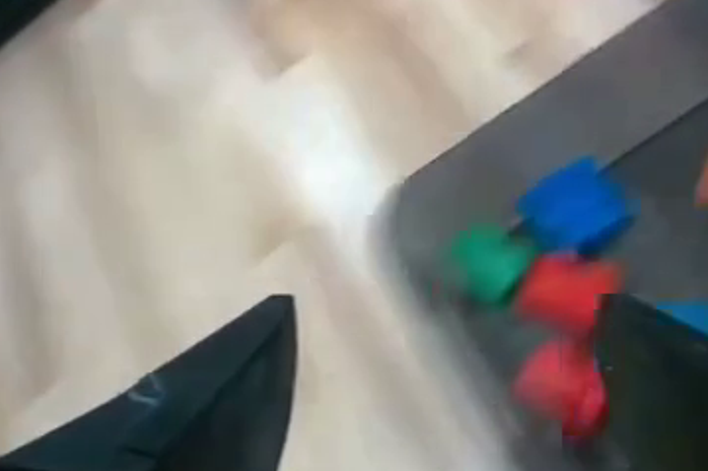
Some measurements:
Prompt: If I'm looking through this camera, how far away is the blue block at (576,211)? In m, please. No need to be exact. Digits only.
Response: 0.27

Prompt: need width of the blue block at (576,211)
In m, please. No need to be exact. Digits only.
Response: 0.04

